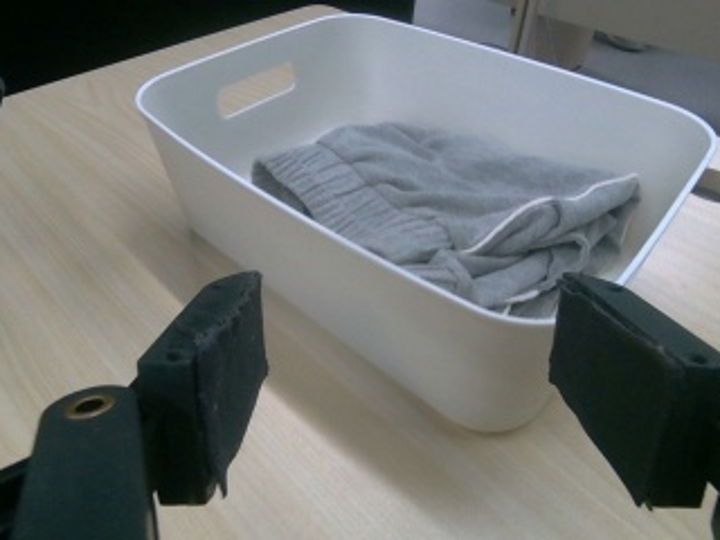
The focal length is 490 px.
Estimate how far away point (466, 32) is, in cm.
214.9
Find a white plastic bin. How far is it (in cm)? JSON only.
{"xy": [358, 70], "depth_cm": 38.8}
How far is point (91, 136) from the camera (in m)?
0.43
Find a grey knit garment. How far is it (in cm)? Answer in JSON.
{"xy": [491, 219], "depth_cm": 26.0}
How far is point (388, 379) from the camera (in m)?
0.25
